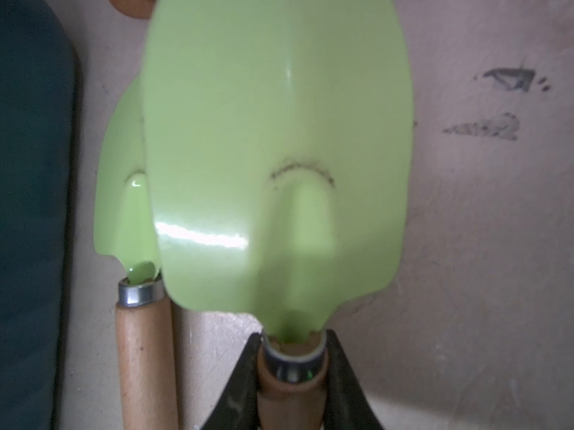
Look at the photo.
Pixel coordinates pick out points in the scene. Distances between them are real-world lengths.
How far apart, point to point, are pixel (107, 41) and pixel (118, 262)? No need to be exact.
11 centimetres
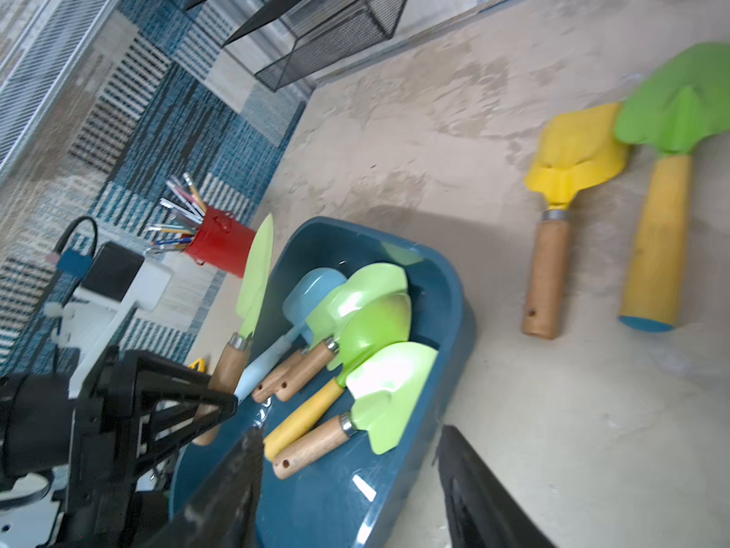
How far apart, point to point, are pixel (421, 250) and pixel (346, 371)? No need to be exact.
15 centimetres
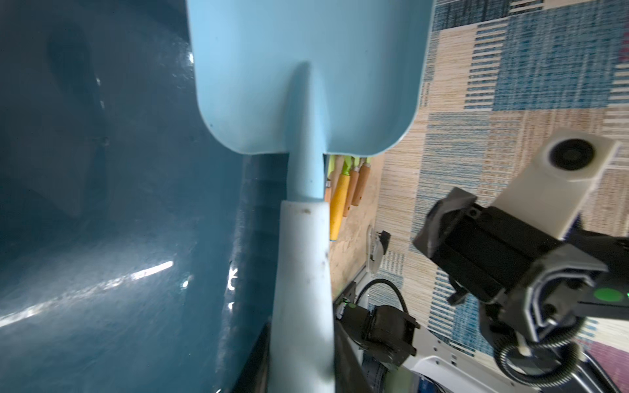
How far apart, point to point, are pixel (550, 155) and pixel (69, 178)? No need to be exact.
32 centimetres
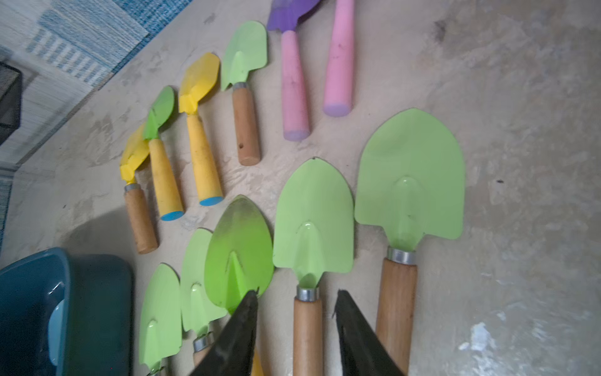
How far apart, point to point, are pixel (148, 141) and pixel (119, 45)? No need to be exact.
28 centimetres
